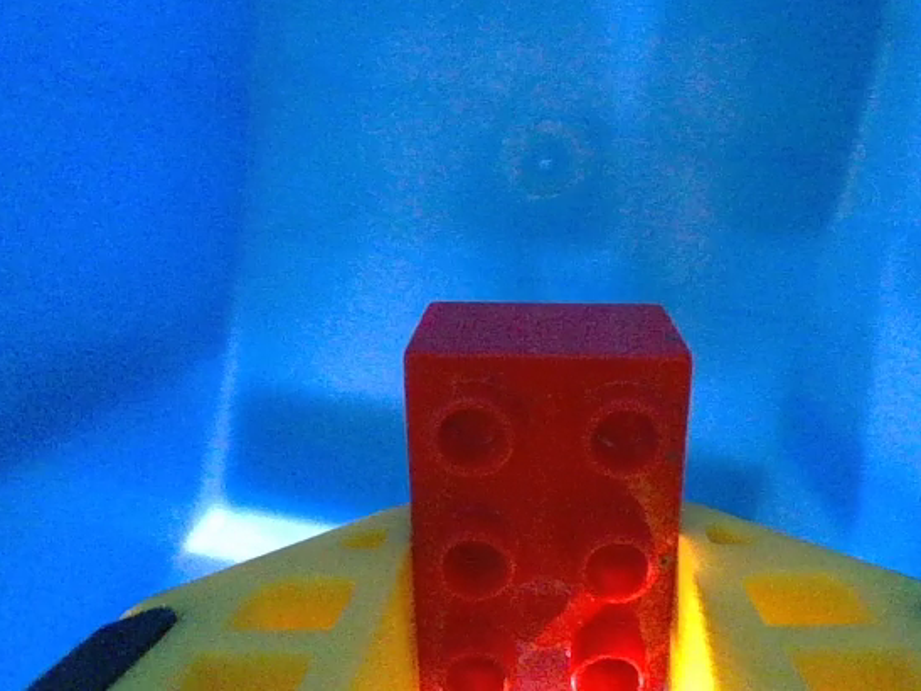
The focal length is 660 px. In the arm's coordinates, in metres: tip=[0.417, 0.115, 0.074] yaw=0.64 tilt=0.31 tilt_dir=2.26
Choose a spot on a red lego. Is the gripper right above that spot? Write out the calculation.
Red lego: pixel (548, 472)
Where the gripper would land: (542, 538)
Gap right in the picture: about 0.001 m
Gap up in the picture: about 0.016 m
Picture right, in the arm's axes = (cos(yaw), sin(yaw)) = (cos(0.64), sin(0.64)) = (0.802, 0.597)
Picture up, in the arm's axes = (-sin(yaw), cos(yaw)) = (-0.597, 0.802)
Move = gap right * picture right + gap up * picture up = 0.001 * (0.802, 0.597) + 0.016 * (-0.597, 0.802) = (-0.009, 0.013) m
Target = tip + move = (0.417, 0.115) + (-0.009, 0.013) = (0.408, 0.128) m
Distance to move = sqrt((-0.009)^2 + 0.013^2) = 0.016 m
Lined up (within 0.02 m)? 0.016 < 0.02, so yes
